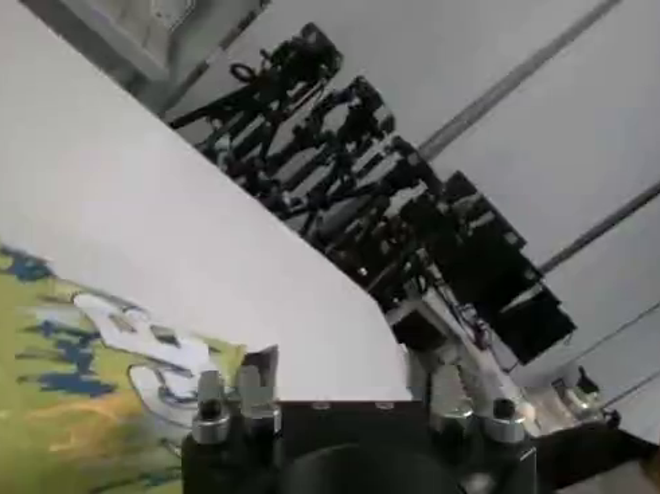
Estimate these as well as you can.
Say the depth of the spot at <601, 371>. Report lengths in m. No need to be exact.
Answer: 3.0
Give me the range from the camera to the spot at <277, 87>. Report lengths in m. No need to be exact.
Answer: 1.2
I want the one farther from the camera, the spot at <619, 97> or the spot at <321, 81>.
Answer: spot at <619, 97>
What's the distance from my viewpoint to the spot at <61, 410>, in m? No need to be exact.
Answer: 0.2
Tell me if the spot at <479, 101> is nearer to the camera than 0.89 meters. Write 1 for yes and 0 for no.
Answer: 0
Range to the spot at <293, 219>, in m? No need to be exact.
Answer: 1.6
